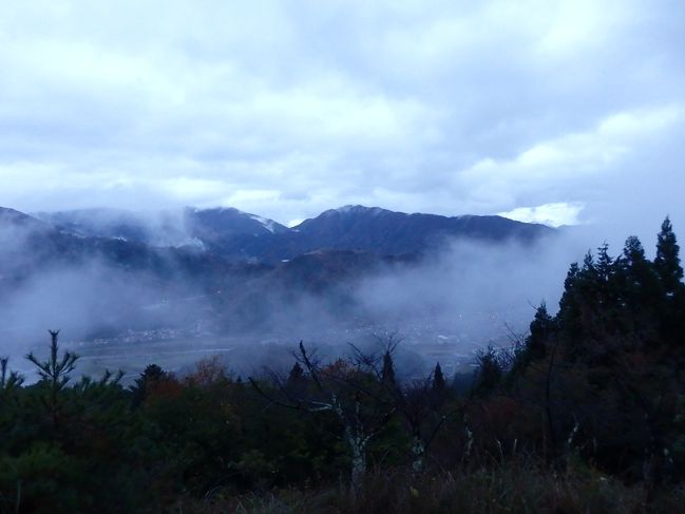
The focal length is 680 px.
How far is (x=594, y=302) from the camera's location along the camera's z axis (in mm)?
20588

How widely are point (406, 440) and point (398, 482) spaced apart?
904 cm

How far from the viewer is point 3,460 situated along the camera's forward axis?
379 cm

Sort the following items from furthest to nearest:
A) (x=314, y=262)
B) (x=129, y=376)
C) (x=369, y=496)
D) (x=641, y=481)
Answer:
(x=314, y=262), (x=129, y=376), (x=641, y=481), (x=369, y=496)

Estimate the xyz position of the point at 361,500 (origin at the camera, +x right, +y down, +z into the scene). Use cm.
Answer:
(13, 163, 452)

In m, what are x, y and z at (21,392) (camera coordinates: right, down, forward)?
(-2.27, 0.96, 4.79)

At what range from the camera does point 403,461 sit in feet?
23.7

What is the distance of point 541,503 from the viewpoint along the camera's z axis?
447 cm

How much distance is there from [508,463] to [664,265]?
67.5 feet

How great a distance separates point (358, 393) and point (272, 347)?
3292cm

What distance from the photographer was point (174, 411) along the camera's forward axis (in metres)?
16.2

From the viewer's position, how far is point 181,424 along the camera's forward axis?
16143 mm

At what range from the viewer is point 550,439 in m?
8.22

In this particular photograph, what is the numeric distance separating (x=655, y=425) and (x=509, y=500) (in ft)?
6.53

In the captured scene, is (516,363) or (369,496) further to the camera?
(516,363)

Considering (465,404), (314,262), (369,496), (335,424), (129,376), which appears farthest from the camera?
(314,262)

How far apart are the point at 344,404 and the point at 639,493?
21.3ft

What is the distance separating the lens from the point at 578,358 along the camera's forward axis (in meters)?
16.9

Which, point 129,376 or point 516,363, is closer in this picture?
point 516,363

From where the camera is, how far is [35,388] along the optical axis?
4.79 m

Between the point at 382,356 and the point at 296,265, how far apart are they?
148 ft

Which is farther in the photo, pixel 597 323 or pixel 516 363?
pixel 516 363

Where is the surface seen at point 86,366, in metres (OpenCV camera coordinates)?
(-10.28, 4.40, 27.16)
